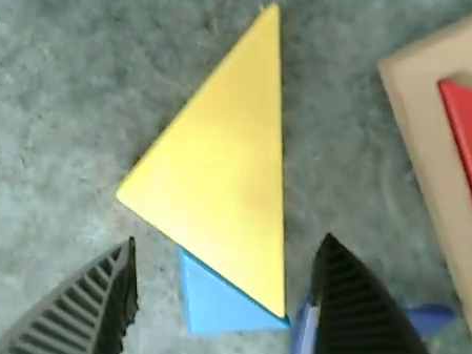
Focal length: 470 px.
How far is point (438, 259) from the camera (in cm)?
16.8
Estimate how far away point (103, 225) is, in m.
0.173
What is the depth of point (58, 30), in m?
0.151
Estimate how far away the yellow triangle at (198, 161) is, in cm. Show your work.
Actual size ≈ 4.4 cm
Edge pixels: (139, 162), (281, 160)
Size in pixels = √((281 − 139)² + (162 − 160)²) = 142 px
Distance from the camera = focal length × actual size / size in pixels = 470 × 4.4 / 142 = 14.6 cm
